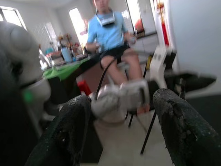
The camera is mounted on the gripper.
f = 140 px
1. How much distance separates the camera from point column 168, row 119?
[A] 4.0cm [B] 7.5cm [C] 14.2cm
[B]
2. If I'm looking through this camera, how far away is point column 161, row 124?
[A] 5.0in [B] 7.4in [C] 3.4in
[C]
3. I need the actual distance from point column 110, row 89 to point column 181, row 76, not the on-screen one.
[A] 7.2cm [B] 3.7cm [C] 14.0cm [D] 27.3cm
[C]
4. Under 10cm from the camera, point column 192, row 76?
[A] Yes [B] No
[B]
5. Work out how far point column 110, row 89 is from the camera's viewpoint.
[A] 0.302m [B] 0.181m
[A]
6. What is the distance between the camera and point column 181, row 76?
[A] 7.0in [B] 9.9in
[B]
